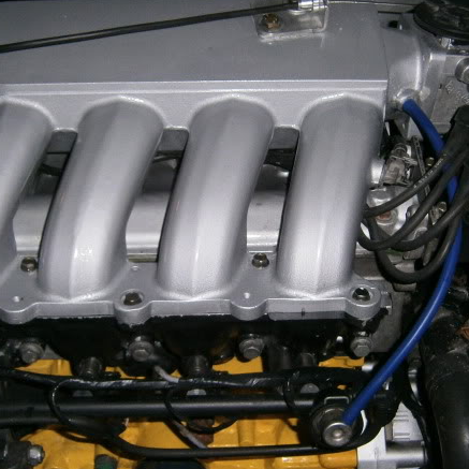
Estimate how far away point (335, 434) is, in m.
0.672
